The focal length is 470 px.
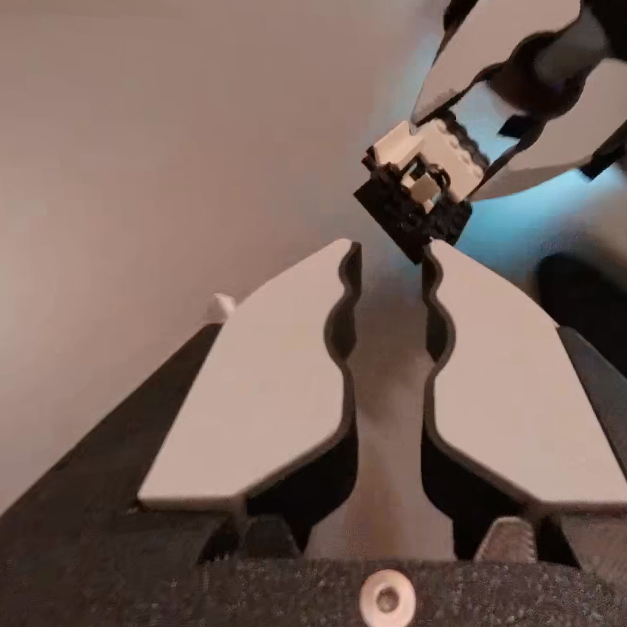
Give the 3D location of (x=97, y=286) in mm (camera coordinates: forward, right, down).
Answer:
(172, -68, -10)

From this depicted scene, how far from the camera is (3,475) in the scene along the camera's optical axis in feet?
0.45

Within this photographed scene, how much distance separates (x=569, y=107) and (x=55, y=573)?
214 mm

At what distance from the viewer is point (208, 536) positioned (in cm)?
6.4

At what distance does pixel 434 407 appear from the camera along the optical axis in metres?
0.07

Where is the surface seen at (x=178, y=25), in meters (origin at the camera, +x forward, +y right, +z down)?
(0.257, -0.068, -0.156)

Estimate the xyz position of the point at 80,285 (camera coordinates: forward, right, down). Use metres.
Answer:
(0.169, -0.072, -0.010)

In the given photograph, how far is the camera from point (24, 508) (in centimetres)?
7.1

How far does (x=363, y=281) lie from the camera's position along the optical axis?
0.766 feet

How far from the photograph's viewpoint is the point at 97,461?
0.07 meters

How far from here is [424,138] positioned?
17.2 cm

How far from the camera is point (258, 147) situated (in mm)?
242

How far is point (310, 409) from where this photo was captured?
78 millimetres
